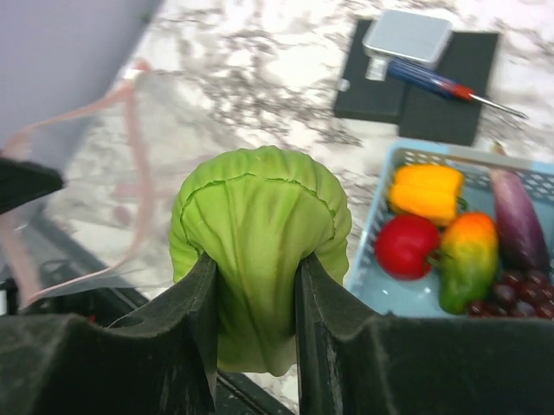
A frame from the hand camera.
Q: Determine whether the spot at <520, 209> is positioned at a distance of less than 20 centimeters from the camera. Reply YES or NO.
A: NO
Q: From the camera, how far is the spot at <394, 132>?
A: 49.6 centimeters
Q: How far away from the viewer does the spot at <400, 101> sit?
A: 47.8 centimeters
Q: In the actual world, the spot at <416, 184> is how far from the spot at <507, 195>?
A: 9.4 centimeters
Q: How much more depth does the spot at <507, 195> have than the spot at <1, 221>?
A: 11.1 centimeters
